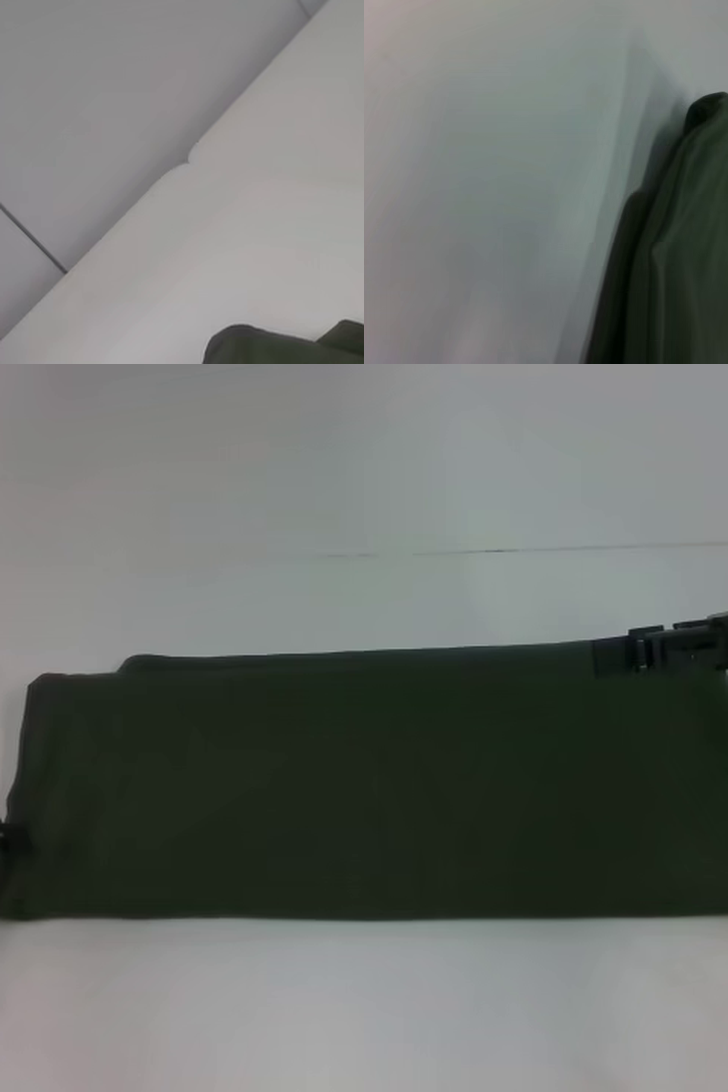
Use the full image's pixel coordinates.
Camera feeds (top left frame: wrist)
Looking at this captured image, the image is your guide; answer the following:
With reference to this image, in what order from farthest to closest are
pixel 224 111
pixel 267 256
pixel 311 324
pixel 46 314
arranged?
pixel 224 111
pixel 46 314
pixel 267 256
pixel 311 324

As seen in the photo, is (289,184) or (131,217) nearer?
(289,184)

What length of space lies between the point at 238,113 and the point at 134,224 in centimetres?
15.3

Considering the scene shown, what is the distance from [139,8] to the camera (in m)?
0.90

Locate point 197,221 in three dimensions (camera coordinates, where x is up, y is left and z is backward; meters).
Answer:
(-0.034, -0.013, -0.776)

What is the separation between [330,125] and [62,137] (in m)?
0.26

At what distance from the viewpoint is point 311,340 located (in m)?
0.54

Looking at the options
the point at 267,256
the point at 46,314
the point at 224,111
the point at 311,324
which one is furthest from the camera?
the point at 224,111

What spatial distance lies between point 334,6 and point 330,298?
1.543ft

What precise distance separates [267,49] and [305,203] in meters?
0.33

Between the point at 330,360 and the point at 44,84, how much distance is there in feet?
1.49

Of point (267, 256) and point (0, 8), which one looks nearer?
point (267, 256)

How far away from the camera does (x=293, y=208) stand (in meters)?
0.69

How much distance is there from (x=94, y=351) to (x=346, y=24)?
1.333ft

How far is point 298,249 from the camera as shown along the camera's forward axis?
63.7cm

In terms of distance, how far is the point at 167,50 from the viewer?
0.92 metres

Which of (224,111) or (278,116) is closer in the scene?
(278,116)

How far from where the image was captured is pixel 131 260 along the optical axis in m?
0.81

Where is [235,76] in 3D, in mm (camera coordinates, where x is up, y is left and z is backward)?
(109, -56, -962)

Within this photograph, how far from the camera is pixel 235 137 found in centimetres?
86.3

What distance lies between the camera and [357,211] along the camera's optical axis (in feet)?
2.04

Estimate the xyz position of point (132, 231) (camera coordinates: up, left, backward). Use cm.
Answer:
(-4.5, 4.5, -84.9)

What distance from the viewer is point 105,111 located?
90.1 cm
